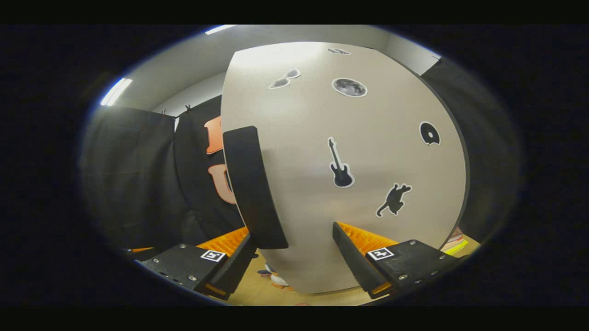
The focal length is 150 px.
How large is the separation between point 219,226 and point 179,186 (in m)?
0.462

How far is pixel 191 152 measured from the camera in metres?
0.890

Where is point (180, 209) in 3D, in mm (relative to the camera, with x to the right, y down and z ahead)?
(-856, 345, 805)

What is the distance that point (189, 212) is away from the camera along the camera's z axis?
861 millimetres

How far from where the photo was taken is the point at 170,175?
81.6 centimetres

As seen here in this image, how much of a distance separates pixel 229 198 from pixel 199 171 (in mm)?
326

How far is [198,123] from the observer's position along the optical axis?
2.876 ft

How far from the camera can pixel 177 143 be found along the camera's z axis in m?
0.873

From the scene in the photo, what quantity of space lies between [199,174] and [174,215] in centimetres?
39.5

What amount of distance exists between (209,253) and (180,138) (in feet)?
4.028

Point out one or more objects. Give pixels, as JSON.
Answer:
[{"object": "cabinet door", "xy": [359, 174]}]

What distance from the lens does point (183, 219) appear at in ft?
2.630

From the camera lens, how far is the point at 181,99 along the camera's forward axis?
100.4 centimetres

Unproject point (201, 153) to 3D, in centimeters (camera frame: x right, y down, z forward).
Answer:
(-67.6, -12.9, 89.1)

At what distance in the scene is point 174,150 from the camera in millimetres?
862
